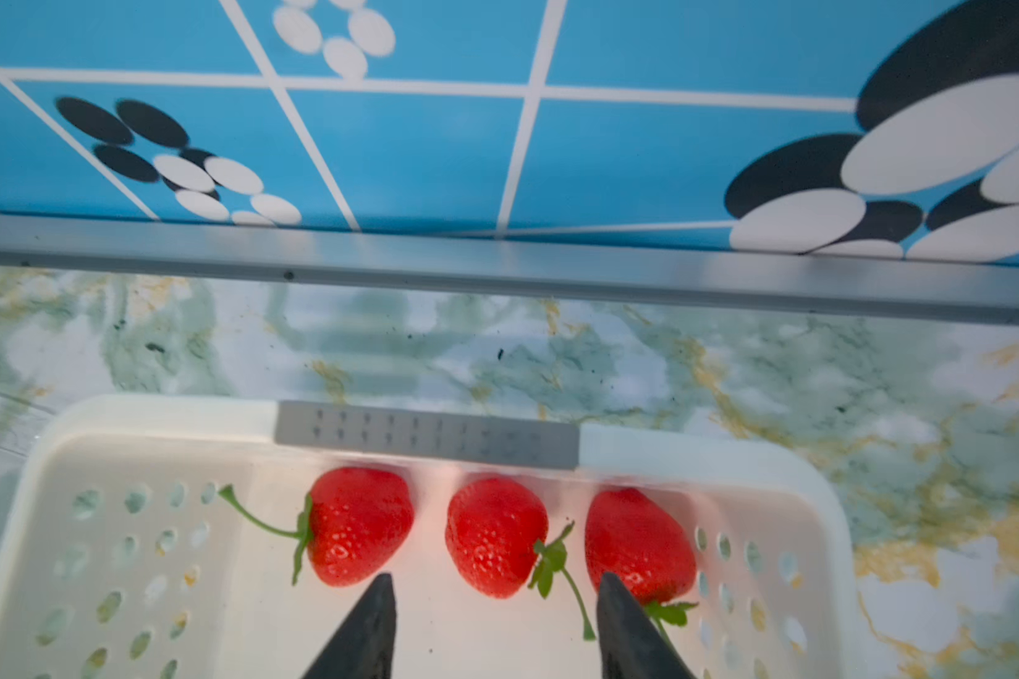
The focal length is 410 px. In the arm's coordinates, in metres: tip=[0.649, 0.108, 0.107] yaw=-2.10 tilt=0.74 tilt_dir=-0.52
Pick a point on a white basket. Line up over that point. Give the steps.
White basket: at (125, 421)
Going straight down, the gripper lands at: (487, 559)
Error right in the picture ≈ -0.093 m
Error up in the picture ≈ 0.037 m
Picture right, in the arm's axes = (cos(yaw), sin(yaw)) = (cos(-2.10), sin(-2.10)) = (-0.505, -0.863)
Picture up, in the arm's axes = (-sin(yaw), cos(yaw)) = (0.863, -0.505)
Move = error right × picture right + error up × picture up = -0.093 × (-0.505, -0.863) + 0.037 × (0.863, -0.505) = (0.079, 0.062) m
Target = tip + move = (0.649, 0.108) + (0.079, 0.062) = (0.728, 0.170) m
Distance to move = √(0.079² + 0.062²) = 0.100 m
Already lined up (within 0.02 m)? 0.100 ≥ 0.02, so no
